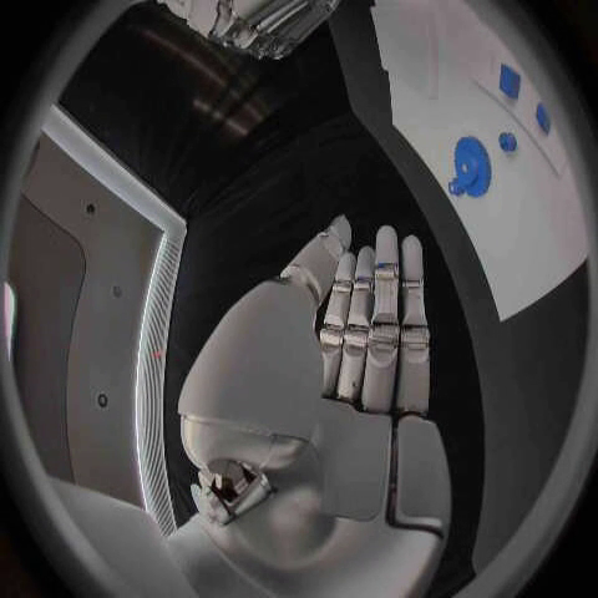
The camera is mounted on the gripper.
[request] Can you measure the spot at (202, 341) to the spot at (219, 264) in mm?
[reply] 424
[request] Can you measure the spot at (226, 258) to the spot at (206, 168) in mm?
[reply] 799
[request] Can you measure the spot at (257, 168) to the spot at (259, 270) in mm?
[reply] 748
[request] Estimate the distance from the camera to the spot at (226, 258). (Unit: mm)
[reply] 1040
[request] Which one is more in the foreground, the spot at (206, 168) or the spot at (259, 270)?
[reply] spot at (259, 270)
